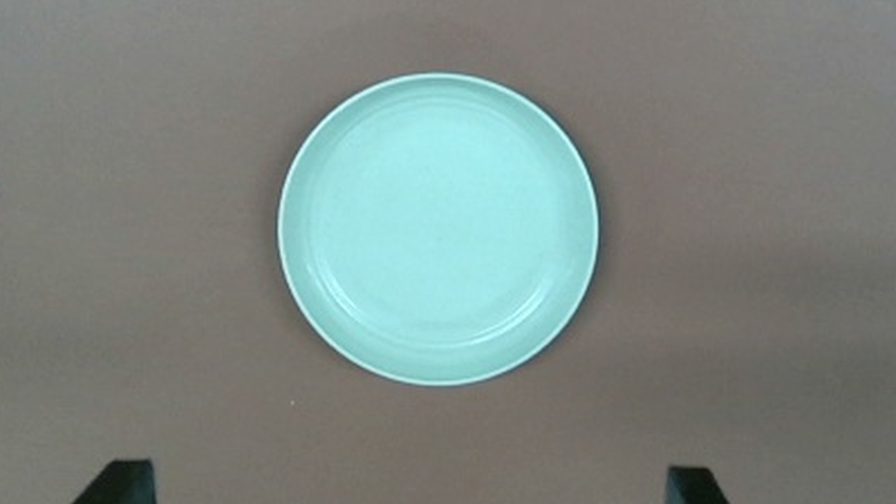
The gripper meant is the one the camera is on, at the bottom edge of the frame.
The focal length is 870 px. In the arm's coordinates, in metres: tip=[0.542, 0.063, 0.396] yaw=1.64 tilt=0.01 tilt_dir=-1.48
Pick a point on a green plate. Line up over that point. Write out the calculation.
Green plate: pixel (437, 227)
Going straight down, the gripper lands at: (462, 191)
Gap right in the picture ≈ -0.016 m
Gap up in the picture ≈ -0.023 m
Picture right, in the arm's axes = (cos(yaw), sin(yaw)) = (cos(1.64), sin(1.64)) = (-0.069, 0.998)
Picture up, in the arm's axes = (-sin(yaw), cos(yaw)) = (-0.998, -0.069)
Move = gap right * picture right + gap up * picture up = -0.016 * (-0.069, 0.998) + (-0.023) * (-0.998, -0.069) = (0.024, -0.014) m
Target = tip + move = (0.542, 0.063) + (0.024, -0.014) = (0.566, 0.049) m
Distance to move = sqrt(0.024^2 + (-0.014)^2) = 0.028 m
Already lined up (within 0.02 m)? 0.028 >= 0.02, so no
